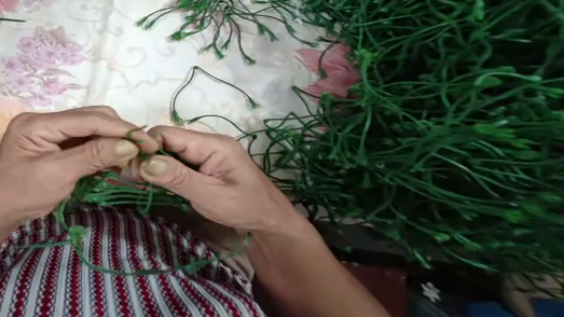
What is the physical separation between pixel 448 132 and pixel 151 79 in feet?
0.61

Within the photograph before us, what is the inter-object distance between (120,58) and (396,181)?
0.22 m

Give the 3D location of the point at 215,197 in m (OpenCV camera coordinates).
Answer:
(-0.033, 0.030, 0.210)

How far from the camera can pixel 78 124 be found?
0.509 ft

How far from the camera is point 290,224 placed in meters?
0.25

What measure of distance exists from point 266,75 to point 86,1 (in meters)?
0.19

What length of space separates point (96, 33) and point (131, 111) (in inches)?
3.93

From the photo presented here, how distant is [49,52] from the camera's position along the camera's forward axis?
232mm

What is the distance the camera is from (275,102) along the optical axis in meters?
0.33

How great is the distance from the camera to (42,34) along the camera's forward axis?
0.23 meters

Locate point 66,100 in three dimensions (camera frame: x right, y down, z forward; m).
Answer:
(-0.155, -0.054, 0.237)

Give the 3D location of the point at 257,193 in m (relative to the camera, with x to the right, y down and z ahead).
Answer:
(-0.013, 0.027, 0.227)

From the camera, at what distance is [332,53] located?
14.25 inches

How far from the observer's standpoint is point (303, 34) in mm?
352

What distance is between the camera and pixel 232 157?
21.9 centimetres

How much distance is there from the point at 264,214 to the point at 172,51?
18.5cm

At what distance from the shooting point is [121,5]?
0.26 metres
